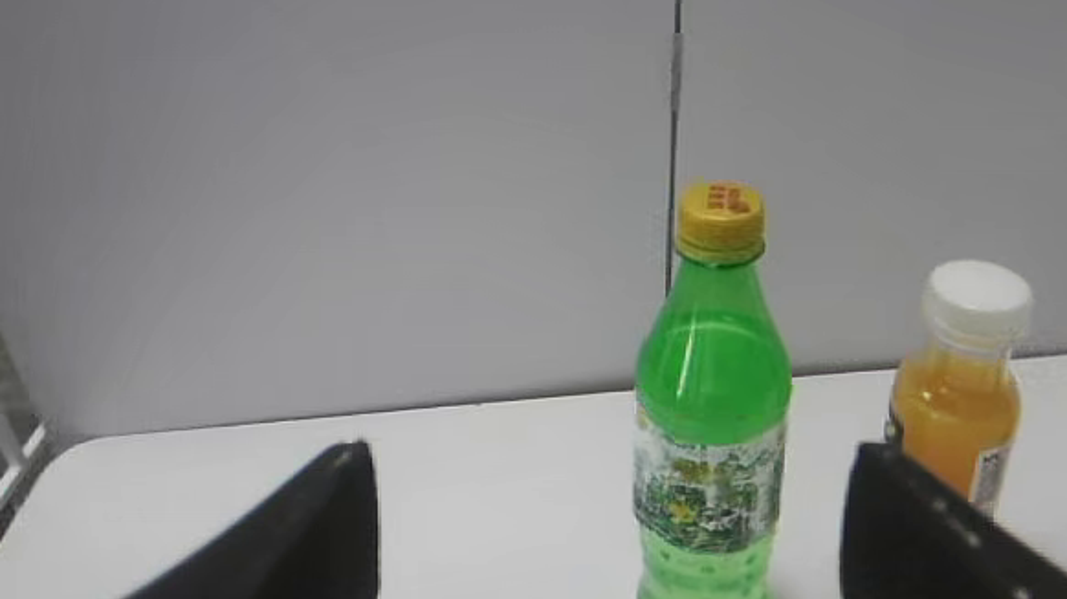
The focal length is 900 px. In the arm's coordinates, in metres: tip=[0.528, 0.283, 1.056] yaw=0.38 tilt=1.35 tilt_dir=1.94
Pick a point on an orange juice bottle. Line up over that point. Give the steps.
Orange juice bottle: at (957, 387)
Going straight down, the gripper lands: below the image
Gap right in the image ≈ 0.157 m
Gap up in the image ≈ 0.212 m
Image right, in the arm's axes = (cos(yaw), sin(yaw)) = (cos(0.38), sin(0.38)) = (0.929, 0.371)
Image up, in the arm's axes = (-sin(yaw), cos(yaw)) = (-0.371, 0.929)
Move = gap right × image right + gap up × image up = 0.157 × (0.929, 0.371) + 0.212 × (-0.371, 0.929) = (0.067, 0.255) m
New position = tip + move = (0.528, 0.283) + (0.067, 0.255) = (0.595, 0.538) m
Distance to move = √(0.067² + 0.255²) = 0.264 m
Already lined up (within 0.02 m)? 0.264 ≥ 0.02, so no
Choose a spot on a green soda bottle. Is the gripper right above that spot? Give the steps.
Green soda bottle: at (714, 460)
Going straight down, the gripper lands: below the image
Gap right in the image ≈ 0.050 m
Gap up in the image ≈ 0.168 m
Image right, in the arm's axes = (cos(yaw), sin(yaw)) = (cos(0.38), sin(0.38)) = (0.929, 0.371)
Image up, in the arm's axes = (-sin(yaw), cos(yaw)) = (-0.371, 0.929)
Move = gap right × image right + gap up × image up = 0.050 × (0.929, 0.371) + 0.168 × (-0.371, 0.929) = (-0.016, 0.175) m
New position = tip + move = (0.528, 0.283) + (-0.016, 0.175) = (0.512, 0.458) m
Distance to move = √((-0.016)² + 0.175²) = 0.176 m
Lined up (within 0.02 m)? 0.176 ≥ 0.02, so no
